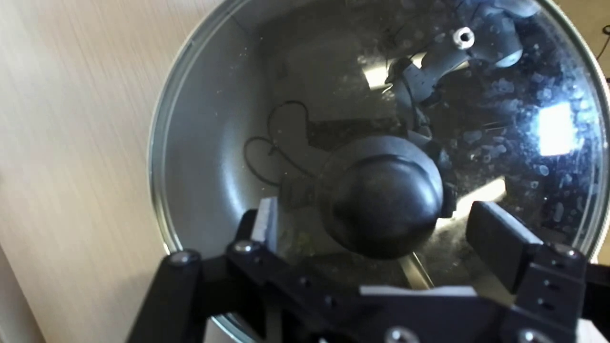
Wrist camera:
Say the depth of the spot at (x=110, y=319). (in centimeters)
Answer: around 34.2 cm
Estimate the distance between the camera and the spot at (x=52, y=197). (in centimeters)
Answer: around 32.3 cm
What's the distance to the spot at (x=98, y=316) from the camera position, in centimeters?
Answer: around 34.2 cm
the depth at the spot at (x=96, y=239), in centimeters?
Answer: around 32.7 cm
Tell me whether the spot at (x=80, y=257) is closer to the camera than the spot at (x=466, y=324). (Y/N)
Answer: N
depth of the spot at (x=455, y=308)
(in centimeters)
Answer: around 9.1 cm
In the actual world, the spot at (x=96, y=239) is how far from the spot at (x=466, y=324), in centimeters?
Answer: around 33.8 cm
